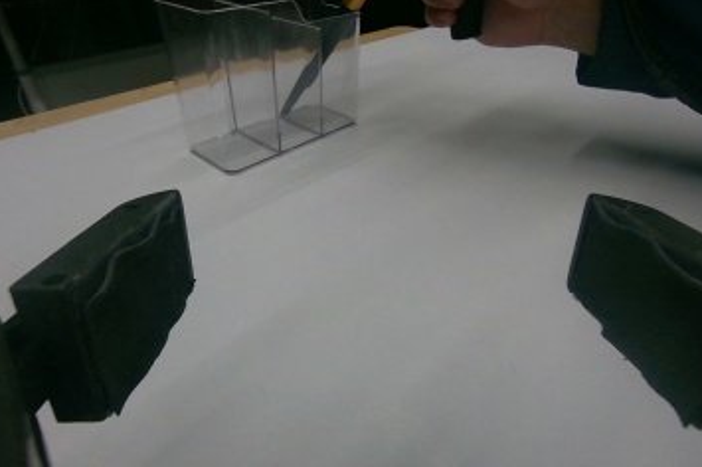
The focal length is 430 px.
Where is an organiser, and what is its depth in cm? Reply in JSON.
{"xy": [263, 48], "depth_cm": 26.6}
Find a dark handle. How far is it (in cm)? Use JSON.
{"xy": [461, 28], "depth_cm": 32.8}
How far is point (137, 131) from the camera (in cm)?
35.2
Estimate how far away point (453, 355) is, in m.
0.17
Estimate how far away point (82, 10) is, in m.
1.52
